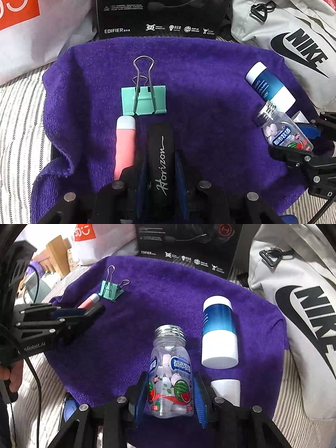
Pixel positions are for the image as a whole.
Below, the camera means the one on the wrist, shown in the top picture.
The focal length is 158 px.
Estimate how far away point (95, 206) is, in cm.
6.1
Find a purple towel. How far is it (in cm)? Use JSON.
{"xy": [214, 95], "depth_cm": 17.7}
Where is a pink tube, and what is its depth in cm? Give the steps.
Position in the image: (125, 144)
Edges: (115, 147), (135, 148)
Span in the image = sqrt((135 - 115)^2 + (148 - 147)^2) = 20 px
Actual span: about 1.6 cm
Depth = focal length * actual span / span in the image = 158 * 1.6 / 20 = 12.6 cm
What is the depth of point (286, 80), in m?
0.203
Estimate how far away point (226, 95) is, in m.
0.180
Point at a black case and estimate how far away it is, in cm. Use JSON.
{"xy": [159, 156], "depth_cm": 11.7}
